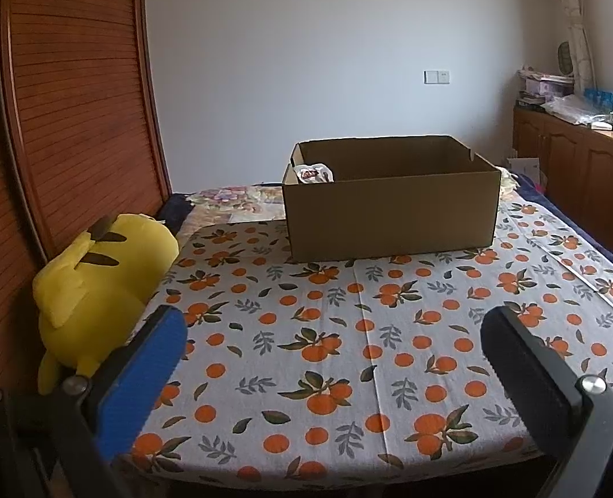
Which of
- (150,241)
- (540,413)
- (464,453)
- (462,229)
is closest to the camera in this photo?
(540,413)

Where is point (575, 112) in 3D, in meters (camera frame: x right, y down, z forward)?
(1.473, -0.712, 1.407)

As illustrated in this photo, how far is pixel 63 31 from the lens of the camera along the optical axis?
61.5cm

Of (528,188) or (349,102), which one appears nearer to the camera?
(528,188)

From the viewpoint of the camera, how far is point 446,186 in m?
0.438

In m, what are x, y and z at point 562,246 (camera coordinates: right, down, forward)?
(0.401, 0.008, 0.451)

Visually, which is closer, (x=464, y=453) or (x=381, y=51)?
(x=464, y=453)

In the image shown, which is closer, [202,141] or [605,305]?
[605,305]

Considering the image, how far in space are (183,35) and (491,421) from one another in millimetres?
2359

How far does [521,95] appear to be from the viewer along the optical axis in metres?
1.908

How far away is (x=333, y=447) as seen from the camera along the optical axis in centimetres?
25.6

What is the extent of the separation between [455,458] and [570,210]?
6.340ft

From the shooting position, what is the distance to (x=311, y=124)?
2.118 m

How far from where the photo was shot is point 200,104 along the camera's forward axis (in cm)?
205.7

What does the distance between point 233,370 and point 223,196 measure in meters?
1.155

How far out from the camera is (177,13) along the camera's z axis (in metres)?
1.752

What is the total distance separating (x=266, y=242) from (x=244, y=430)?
343 millimetres

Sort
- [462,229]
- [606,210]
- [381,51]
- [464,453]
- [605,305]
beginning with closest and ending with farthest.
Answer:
[464,453]
[605,305]
[462,229]
[606,210]
[381,51]

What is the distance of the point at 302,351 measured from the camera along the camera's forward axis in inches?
14.14

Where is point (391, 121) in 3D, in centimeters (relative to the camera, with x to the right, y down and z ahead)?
(53.9, -80.5, 209.6)

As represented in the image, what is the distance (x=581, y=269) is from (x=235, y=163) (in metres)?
2.134

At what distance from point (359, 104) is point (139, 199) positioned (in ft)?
4.903

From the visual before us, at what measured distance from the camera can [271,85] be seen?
6.547 ft
